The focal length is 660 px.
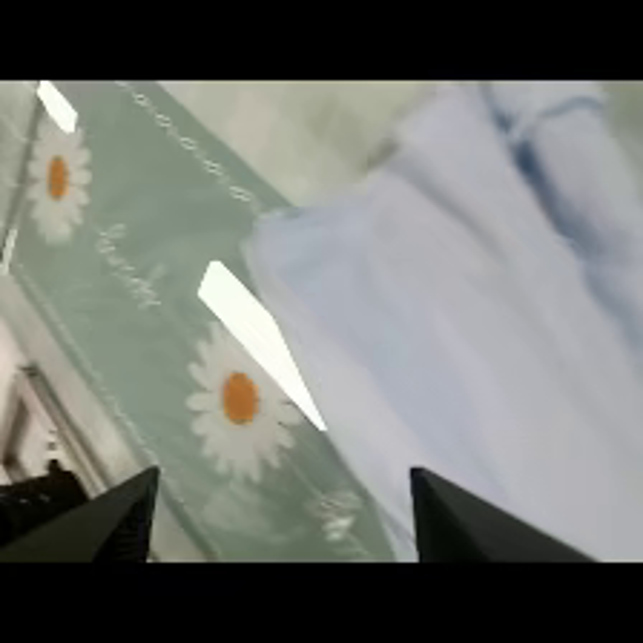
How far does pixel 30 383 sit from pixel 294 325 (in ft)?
1.390

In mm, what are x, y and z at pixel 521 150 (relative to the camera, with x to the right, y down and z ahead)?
(108, -93, 295)

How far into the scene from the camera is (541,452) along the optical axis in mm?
314

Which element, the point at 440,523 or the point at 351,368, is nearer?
the point at 440,523

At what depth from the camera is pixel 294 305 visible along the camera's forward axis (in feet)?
1.362

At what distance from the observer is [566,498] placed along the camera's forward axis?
0.309 metres

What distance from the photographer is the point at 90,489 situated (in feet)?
2.185

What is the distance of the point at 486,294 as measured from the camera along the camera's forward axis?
12.64 inches

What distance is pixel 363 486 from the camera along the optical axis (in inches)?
15.78

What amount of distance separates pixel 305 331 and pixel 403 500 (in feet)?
0.386

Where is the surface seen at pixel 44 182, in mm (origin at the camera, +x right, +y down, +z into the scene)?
(-229, -171, 643)

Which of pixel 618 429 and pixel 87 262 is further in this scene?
pixel 87 262

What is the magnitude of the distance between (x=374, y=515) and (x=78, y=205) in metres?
0.393

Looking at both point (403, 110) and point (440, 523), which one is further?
point (403, 110)

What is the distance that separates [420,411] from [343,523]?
104mm

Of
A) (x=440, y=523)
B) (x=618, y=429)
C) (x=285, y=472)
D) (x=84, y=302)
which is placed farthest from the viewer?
(x=84, y=302)

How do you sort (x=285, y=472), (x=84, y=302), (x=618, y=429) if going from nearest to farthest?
(x=618, y=429), (x=285, y=472), (x=84, y=302)

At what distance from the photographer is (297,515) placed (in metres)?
0.449

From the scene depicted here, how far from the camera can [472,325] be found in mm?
329

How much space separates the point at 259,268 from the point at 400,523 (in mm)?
183

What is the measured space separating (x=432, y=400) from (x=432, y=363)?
2.0 centimetres

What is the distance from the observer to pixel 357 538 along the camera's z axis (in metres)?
0.412

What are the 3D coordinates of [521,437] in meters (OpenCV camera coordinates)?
(0.117, 0.039, 0.320)
